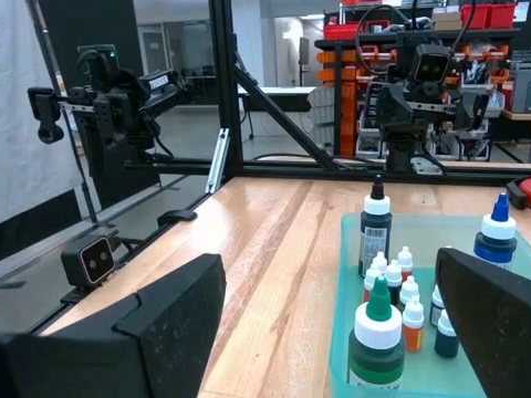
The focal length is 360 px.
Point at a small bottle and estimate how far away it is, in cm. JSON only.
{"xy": [413, 315], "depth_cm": 29.6}
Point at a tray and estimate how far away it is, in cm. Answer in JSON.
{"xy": [437, 376], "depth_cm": 28.3}
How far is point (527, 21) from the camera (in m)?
3.170
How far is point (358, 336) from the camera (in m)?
0.220
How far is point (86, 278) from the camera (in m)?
0.394
